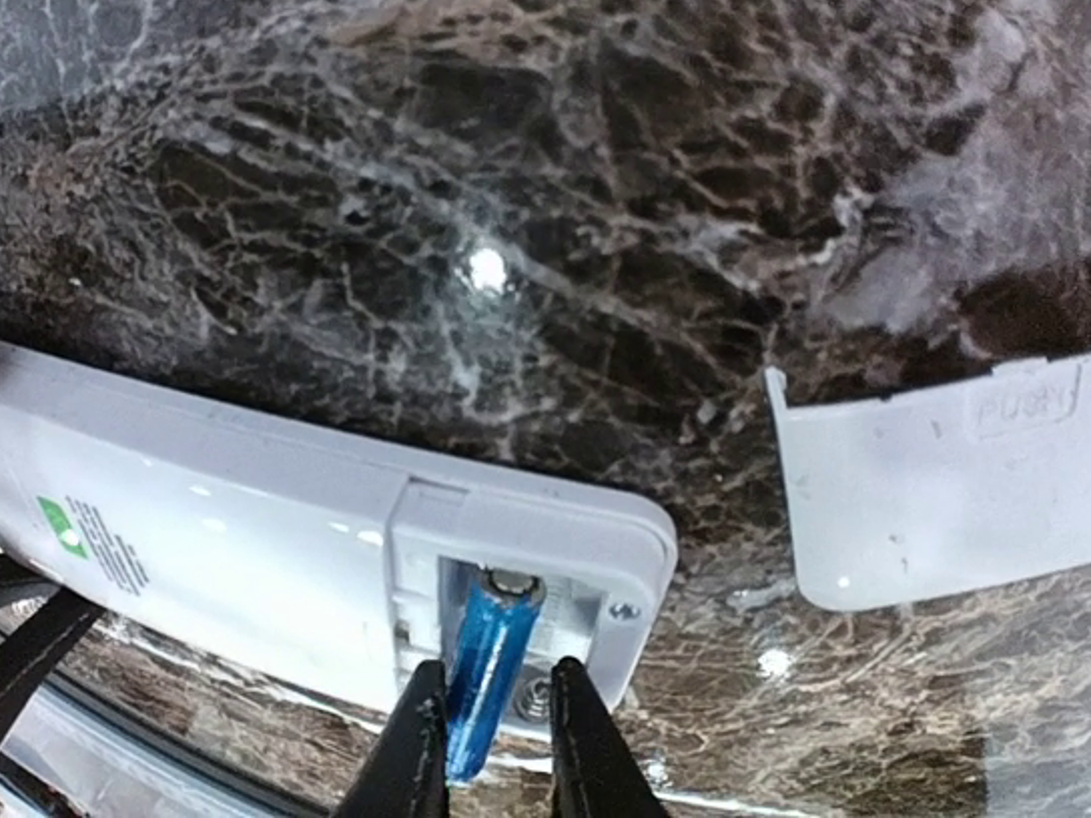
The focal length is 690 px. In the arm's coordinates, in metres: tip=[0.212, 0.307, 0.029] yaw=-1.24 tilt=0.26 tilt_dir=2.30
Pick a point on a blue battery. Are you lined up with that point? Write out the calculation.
Blue battery: at (504, 602)
Where the gripper would land: (522, 606)
Error right in the image ≈ 0.001 m
Error up in the image ≈ 0.022 m
Image right, in the arm's axes = (cos(yaw), sin(yaw)) = (cos(-1.24), sin(-1.24)) = (0.325, -0.946)
Image up, in the arm's axes = (-sin(yaw), cos(yaw)) = (0.946, 0.325)
Move = error right * image right + error up * image up = 0.001 * (0.325, -0.946) + 0.022 * (0.946, 0.325) = (0.021, 0.006) m
New position = tip + move = (0.212, 0.307) + (0.021, 0.006) = (0.233, 0.313) m
Distance to move = sqrt(0.021^2 + 0.006^2) = 0.022 m
Lined up (within 0.02 m)? 0.022 >= 0.02, so no
